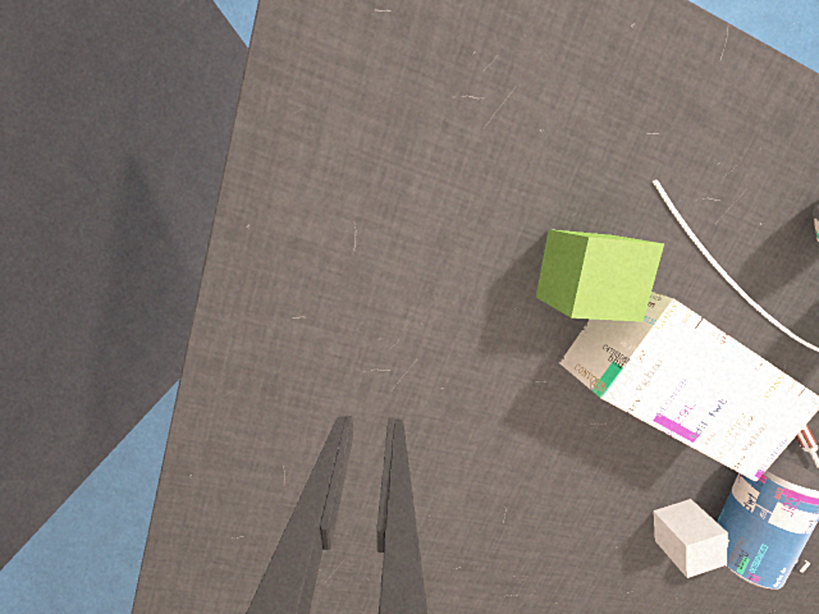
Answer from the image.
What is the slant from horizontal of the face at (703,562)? 0°
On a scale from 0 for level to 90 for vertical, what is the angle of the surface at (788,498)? 44°
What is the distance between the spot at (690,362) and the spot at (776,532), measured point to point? 24.6 centimetres
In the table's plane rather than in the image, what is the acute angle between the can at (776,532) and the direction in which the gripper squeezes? 83°
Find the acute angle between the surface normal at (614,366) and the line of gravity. 89°
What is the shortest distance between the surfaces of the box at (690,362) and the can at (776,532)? 5.3 centimetres
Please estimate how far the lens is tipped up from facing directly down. 18°
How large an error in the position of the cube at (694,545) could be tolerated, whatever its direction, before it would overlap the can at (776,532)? 0.8 centimetres
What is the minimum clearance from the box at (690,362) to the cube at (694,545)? 8.2 centimetres
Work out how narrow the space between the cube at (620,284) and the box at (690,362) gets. 0.4 centimetres
